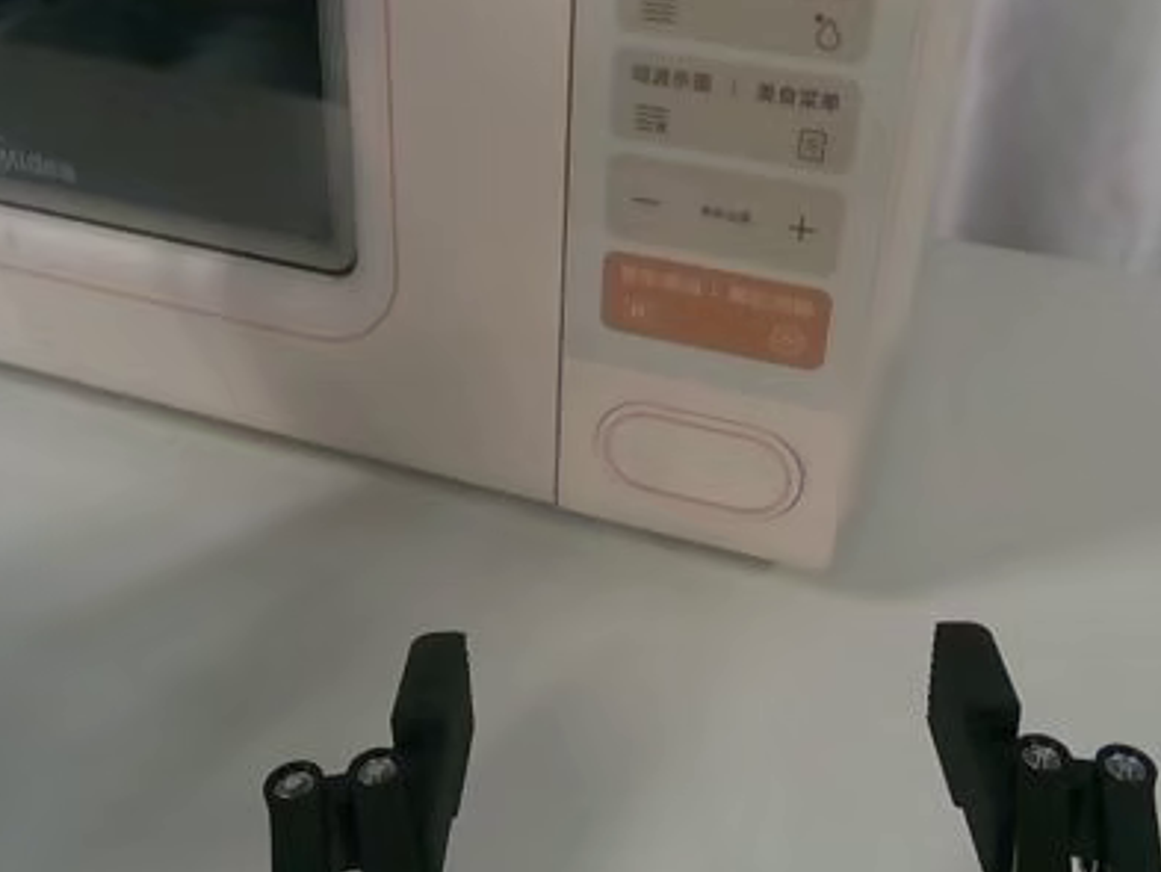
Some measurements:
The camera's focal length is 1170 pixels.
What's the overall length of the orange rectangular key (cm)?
5.7

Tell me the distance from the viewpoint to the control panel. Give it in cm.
31.4

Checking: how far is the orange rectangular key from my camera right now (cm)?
29.2

